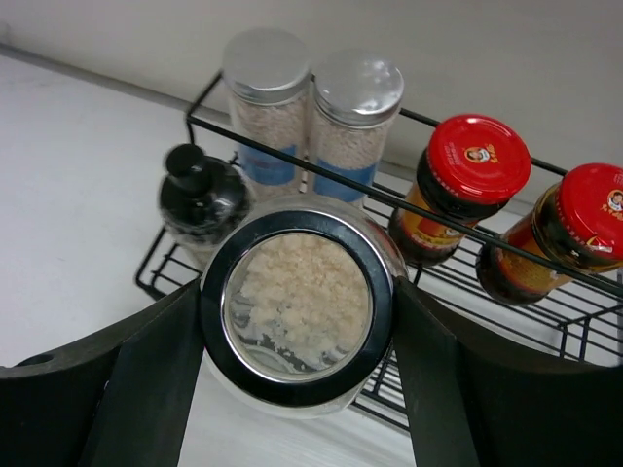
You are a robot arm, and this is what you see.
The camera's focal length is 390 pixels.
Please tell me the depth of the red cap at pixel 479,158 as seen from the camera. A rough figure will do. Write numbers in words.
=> two hundred forty-two millimetres
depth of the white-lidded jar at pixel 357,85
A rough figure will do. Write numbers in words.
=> two hundred forty-four millimetres
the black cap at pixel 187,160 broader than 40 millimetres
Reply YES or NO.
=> NO
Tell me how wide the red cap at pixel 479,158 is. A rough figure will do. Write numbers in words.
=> sixty-five millimetres
